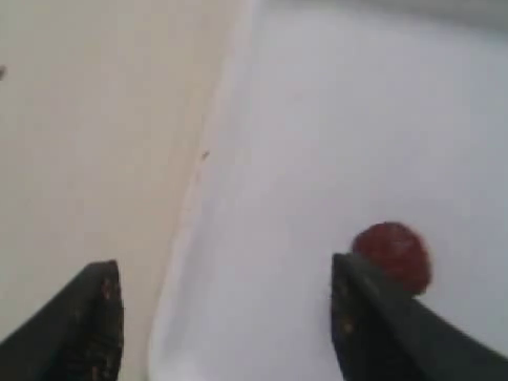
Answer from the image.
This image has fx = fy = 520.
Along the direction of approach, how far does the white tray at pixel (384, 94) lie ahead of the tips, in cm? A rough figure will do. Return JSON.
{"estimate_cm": 9}
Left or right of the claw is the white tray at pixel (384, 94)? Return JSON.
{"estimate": "right"}
